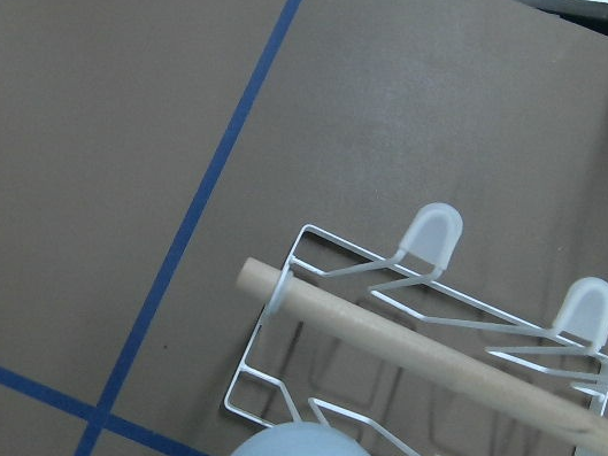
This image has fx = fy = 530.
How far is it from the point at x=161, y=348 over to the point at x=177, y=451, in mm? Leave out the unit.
66

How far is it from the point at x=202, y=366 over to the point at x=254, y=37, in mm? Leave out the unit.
243

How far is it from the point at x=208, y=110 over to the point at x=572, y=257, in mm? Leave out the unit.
281

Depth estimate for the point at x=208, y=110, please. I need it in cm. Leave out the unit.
38.6

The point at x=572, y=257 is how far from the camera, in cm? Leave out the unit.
38.5

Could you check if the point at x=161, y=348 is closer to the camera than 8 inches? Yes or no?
no

